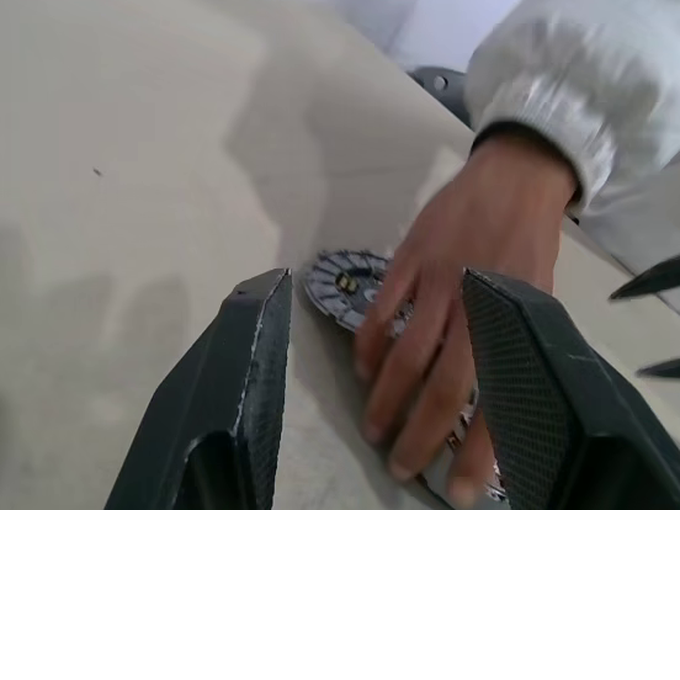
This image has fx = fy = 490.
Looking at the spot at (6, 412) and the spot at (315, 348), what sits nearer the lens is the spot at (6, 412).
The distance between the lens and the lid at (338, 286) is 25 centimetres.
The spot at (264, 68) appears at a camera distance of 45 centimetres.
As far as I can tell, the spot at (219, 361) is 7 centimetres from the camera.
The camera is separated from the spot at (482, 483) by 19 centimetres.
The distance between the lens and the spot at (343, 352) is 24 centimetres.
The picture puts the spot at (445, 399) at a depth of 19 centimetres.
